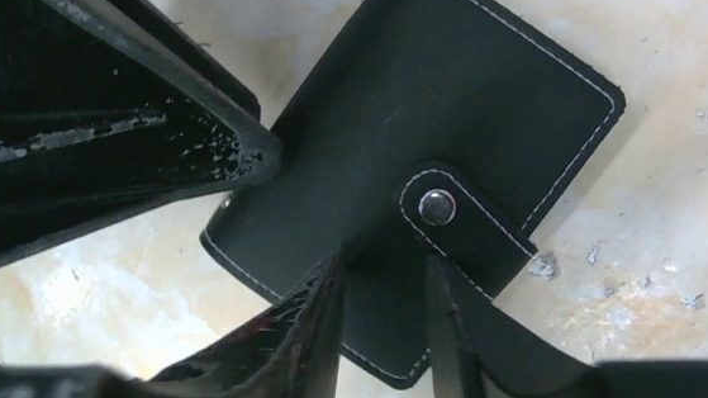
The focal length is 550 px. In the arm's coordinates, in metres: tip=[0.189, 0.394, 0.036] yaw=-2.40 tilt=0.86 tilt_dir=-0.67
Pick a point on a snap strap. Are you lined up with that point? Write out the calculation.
Snap strap: pixel (437, 207)
Spot straight below the gripper: (394, 259)
Gap right in the picture ≈ 0.013 m
Gap up in the picture ≈ 0.015 m
Picture right, in the arm's axes = (cos(yaw), sin(yaw)) = (cos(-2.40), sin(-2.40)) = (-0.737, -0.675)
Picture up, in the arm's axes = (-sin(yaw), cos(yaw)) = (0.675, -0.737)
Move = gap right × picture right + gap up × picture up = 0.013 × (-0.737, -0.675) + 0.015 × (0.675, -0.737) = (0.001, -0.020) m
Goal = tip + move = (0.189, 0.394) + (0.001, -0.020) = (0.190, 0.374) m
Distance to move = √(0.001² + (-0.020)²) = 0.02002 m
Lined up (within 0.02 m)? 0.02002 ≥ 0.02, so no
